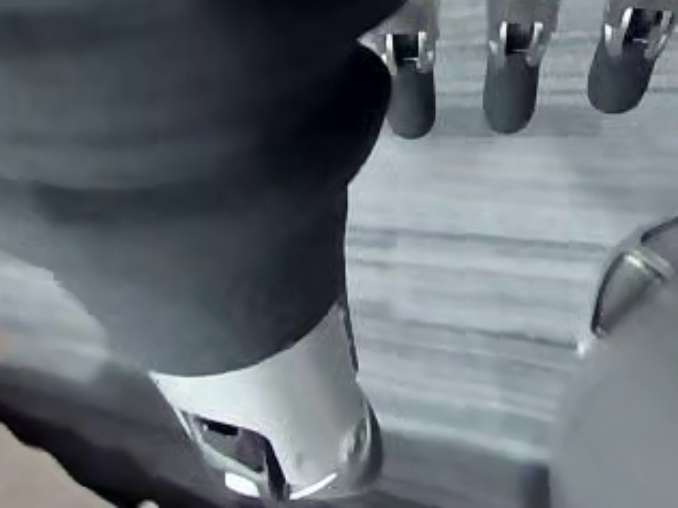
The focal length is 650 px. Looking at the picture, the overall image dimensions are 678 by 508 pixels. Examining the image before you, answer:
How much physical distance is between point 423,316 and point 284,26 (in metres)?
0.685

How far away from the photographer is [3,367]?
1.048m

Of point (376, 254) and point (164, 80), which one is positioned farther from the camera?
point (376, 254)

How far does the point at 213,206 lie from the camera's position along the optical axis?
3.19 inches

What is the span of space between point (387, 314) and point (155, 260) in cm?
67.1

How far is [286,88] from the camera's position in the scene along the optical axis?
6.6 centimetres

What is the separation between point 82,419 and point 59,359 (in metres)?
0.094

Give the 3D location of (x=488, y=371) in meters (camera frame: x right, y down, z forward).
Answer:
(0.166, 0.131, 0.702)

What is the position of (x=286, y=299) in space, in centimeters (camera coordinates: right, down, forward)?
(-0.8, 0.7, 10.5)

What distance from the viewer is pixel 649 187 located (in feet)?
1.972

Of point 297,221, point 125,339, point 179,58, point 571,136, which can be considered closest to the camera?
point 179,58

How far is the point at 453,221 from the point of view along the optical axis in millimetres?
707

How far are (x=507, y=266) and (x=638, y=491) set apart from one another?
1.926 ft

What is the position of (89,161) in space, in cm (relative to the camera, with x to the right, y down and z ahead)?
(-2.7, -1.0, 7.4)

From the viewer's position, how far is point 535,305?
2.205 feet

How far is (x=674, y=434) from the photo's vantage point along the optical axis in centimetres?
11.0

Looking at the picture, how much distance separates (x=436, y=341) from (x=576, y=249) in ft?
0.615

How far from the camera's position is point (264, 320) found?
0.354 ft

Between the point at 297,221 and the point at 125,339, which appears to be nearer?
the point at 297,221

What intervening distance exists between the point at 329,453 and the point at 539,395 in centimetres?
56.7

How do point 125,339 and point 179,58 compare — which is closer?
point 179,58

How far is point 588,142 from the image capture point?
2.056 ft

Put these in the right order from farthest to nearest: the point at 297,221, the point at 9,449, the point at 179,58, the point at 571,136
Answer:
the point at 9,449 > the point at 571,136 > the point at 297,221 > the point at 179,58
